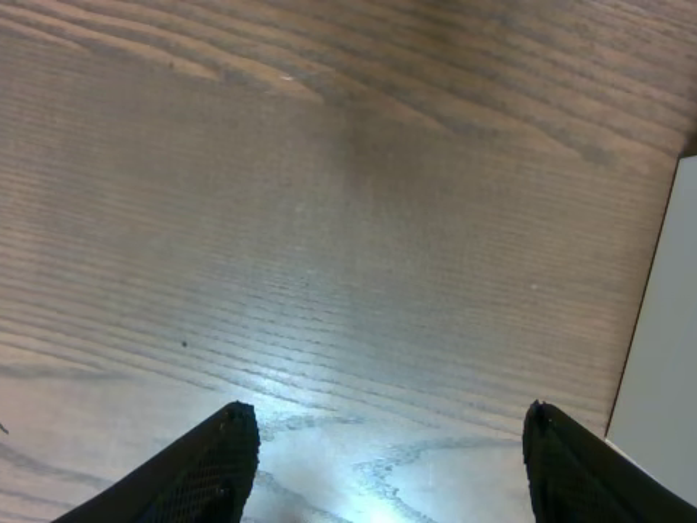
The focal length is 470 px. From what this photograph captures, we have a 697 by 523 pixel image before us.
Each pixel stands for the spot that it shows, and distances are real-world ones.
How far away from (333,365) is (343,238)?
0.076 m

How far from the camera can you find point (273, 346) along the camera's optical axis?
285mm

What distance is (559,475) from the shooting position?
0.244 feet

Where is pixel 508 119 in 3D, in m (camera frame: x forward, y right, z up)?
(0.276, 0.096, 0.085)

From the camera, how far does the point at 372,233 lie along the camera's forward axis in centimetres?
28.1

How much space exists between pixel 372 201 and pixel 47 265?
18.9 centimetres

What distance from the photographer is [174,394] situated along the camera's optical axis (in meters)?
0.287

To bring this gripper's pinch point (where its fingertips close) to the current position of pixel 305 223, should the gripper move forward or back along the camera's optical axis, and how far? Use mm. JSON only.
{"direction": "forward", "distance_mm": 185}

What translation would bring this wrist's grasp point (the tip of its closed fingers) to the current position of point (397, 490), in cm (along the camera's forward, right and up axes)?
(19.7, 2.4, -10.9)

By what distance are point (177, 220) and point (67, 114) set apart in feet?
0.273

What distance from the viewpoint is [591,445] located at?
70mm

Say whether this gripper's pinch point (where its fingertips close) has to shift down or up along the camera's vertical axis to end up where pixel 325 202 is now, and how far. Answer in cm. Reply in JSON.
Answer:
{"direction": "up", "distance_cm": 6.8}

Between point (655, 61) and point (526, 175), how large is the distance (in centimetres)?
10.7

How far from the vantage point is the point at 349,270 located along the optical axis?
28.2 centimetres

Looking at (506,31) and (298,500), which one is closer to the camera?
(506,31)

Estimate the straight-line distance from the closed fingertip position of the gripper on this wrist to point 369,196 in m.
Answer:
0.198

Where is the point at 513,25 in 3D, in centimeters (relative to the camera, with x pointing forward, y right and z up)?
(27.2, 9.8, 14.0)

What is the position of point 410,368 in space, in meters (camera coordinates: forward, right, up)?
(0.287, 0.038, -0.065)

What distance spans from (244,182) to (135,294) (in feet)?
0.297

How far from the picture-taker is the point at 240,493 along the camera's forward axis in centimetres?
8.9

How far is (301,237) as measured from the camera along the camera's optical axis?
0.281m

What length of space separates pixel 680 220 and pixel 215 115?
280 mm

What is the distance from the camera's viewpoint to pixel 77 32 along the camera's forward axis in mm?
272
